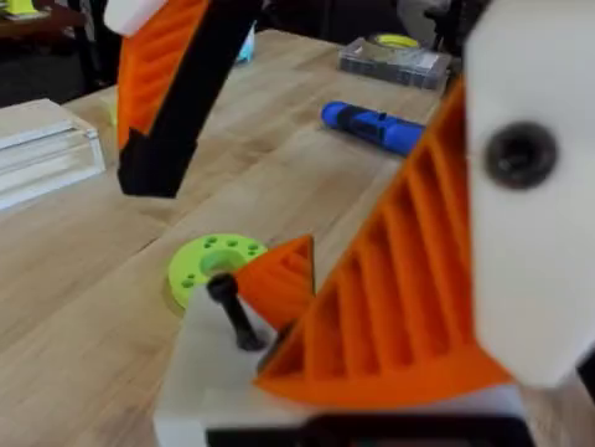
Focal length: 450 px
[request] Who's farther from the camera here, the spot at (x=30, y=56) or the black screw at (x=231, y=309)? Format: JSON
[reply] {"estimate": "spot at (x=30, y=56)"}
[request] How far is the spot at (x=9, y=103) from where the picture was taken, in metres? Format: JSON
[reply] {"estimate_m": 2.506}
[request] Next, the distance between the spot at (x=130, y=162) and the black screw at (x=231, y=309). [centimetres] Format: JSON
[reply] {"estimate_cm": 8.3}
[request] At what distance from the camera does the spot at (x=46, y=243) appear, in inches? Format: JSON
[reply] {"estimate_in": 16.5}
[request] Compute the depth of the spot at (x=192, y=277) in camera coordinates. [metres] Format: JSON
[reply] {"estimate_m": 0.373}
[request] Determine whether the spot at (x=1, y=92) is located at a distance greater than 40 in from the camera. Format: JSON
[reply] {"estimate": true}
